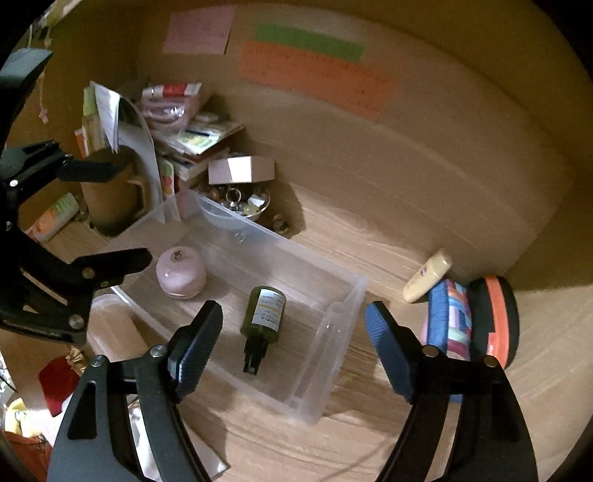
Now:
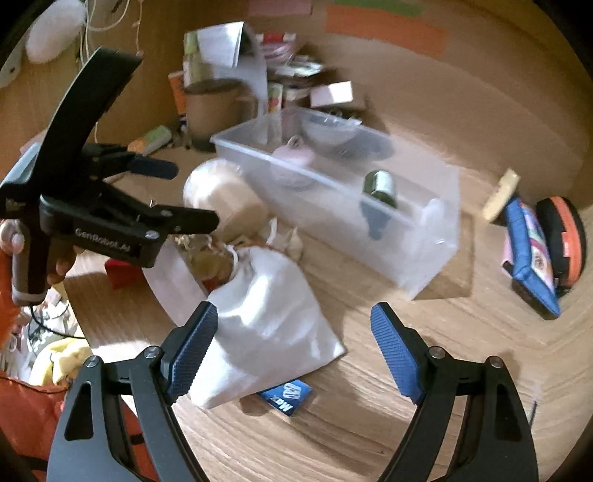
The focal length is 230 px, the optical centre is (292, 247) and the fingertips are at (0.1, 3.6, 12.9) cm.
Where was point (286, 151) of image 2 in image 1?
[169, 263]
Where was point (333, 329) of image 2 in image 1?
[216, 450]
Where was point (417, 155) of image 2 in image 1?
[318, 260]
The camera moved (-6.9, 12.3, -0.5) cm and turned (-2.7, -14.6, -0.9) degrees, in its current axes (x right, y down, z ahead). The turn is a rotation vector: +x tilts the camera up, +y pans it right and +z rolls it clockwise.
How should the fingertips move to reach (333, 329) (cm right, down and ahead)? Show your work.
In image 1: (216, 450)
Lens distortion: too large to triangulate
Depth ≈ 17.4 cm
Right of the camera ≈ 3.2 cm
Down from the camera ≈ 6.6 cm
Offset = (right, down, depth) - fingertips = (3.2, 6.6, 17.4) - (0.1, 3.6, 12.9) = (3.1, 3.0, 4.5) cm
If I closed now, would that point be between the fingertips? no
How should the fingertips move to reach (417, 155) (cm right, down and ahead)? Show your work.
In image 1: (318, 260)
Lens distortion: too large to triangulate
Depth ≈ 24.7 cm
Right of the camera ≈ 16.1 cm
Down from the camera ≈ -11.8 cm
Offset = (right, down, depth) - fingertips = (16.1, -11.8, 24.7) - (0.1, 3.6, 12.9) = (16.0, -15.4, 11.8) cm
If I closed now, would that point be between the fingertips? no
